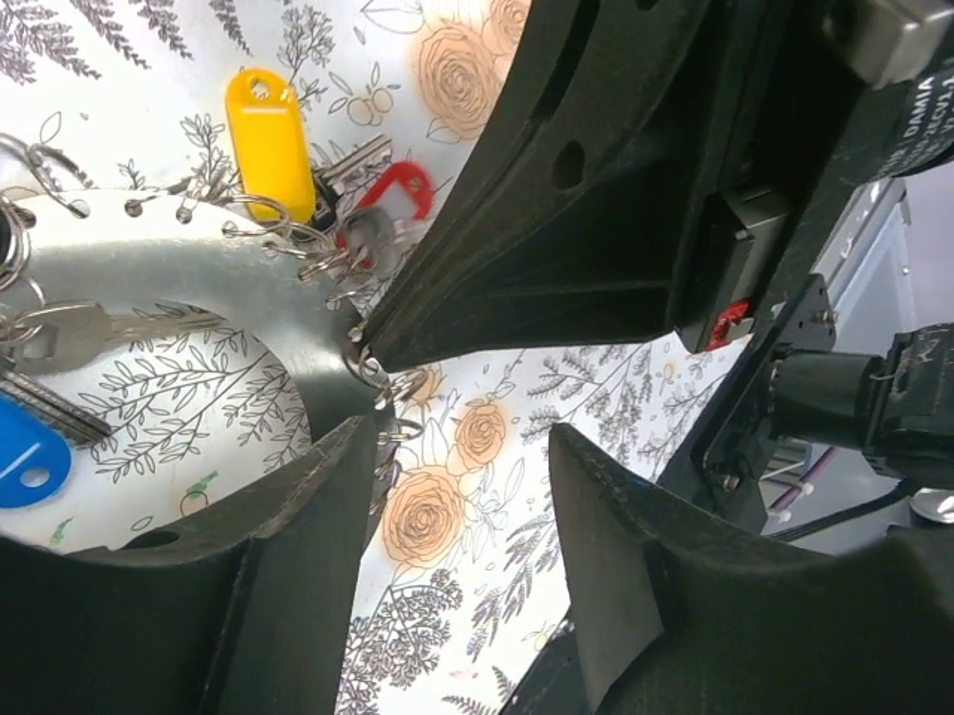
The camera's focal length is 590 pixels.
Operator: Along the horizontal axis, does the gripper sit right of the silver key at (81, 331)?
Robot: yes
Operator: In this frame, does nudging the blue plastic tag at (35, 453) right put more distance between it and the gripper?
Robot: no
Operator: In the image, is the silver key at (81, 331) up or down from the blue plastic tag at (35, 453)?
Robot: up
